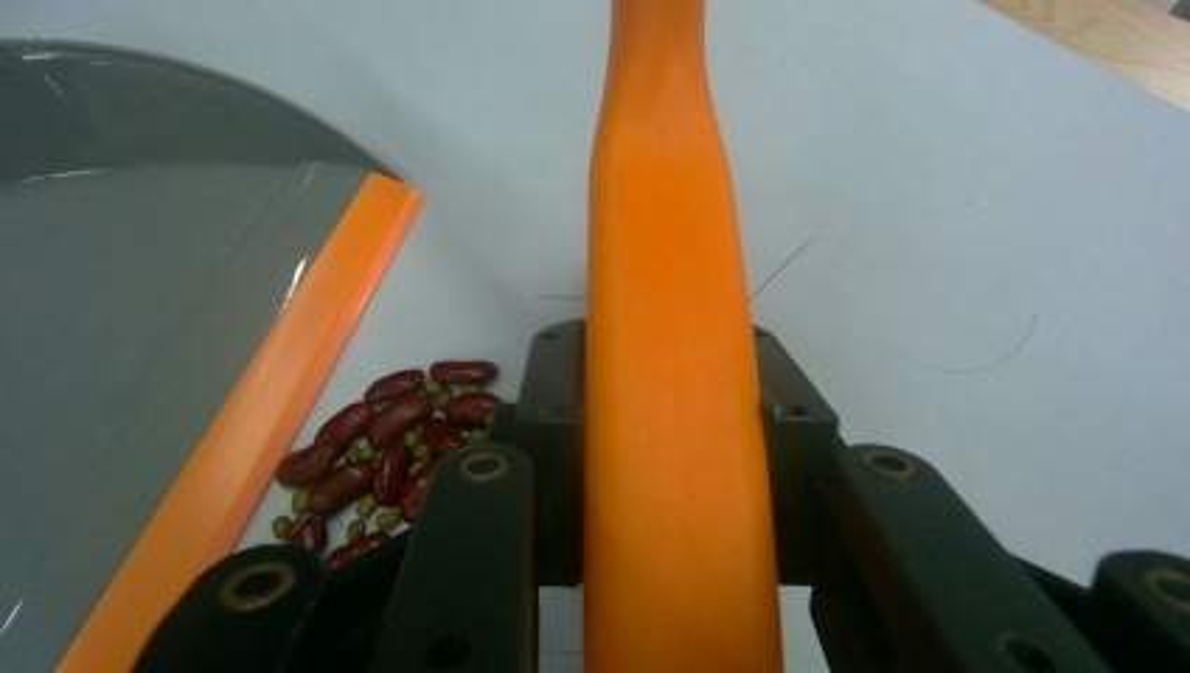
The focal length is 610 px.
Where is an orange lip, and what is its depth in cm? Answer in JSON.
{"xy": [253, 450], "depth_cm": 14.6}
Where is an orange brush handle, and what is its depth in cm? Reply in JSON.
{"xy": [674, 337], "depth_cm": 8.3}
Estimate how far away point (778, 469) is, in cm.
7.8
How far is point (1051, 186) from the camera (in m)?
0.201
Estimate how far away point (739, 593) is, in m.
0.068
